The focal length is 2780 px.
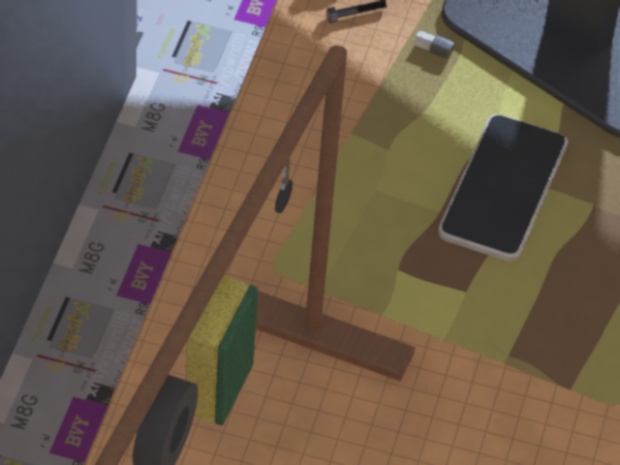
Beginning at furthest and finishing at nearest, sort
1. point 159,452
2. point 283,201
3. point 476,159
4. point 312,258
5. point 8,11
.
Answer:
1. point 8,11
2. point 476,159
3. point 312,258
4. point 283,201
5. point 159,452

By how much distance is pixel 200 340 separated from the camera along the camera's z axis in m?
1.779

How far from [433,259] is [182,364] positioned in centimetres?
22.8

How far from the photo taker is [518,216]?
224.8 cm

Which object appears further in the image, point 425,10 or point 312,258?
point 425,10

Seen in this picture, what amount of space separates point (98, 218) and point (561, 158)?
2.915 ft

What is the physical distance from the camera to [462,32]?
237.5 cm

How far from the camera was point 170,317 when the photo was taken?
2.174 meters

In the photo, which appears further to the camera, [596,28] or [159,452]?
[596,28]

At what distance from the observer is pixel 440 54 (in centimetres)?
236.2

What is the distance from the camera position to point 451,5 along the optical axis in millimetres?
2393

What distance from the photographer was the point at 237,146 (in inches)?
90.18

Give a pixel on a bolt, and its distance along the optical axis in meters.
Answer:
(353, 10), 2.384 meters

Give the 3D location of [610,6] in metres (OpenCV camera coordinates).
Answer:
(0.252, -0.189, 2.325)

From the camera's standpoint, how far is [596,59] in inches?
92.96

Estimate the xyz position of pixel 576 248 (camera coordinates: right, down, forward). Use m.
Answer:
(0.216, 0.013, 2.241)

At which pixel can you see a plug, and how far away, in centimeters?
(434, 45), 236.0 centimeters

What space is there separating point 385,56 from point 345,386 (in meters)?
0.350

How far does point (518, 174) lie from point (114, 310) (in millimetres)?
816
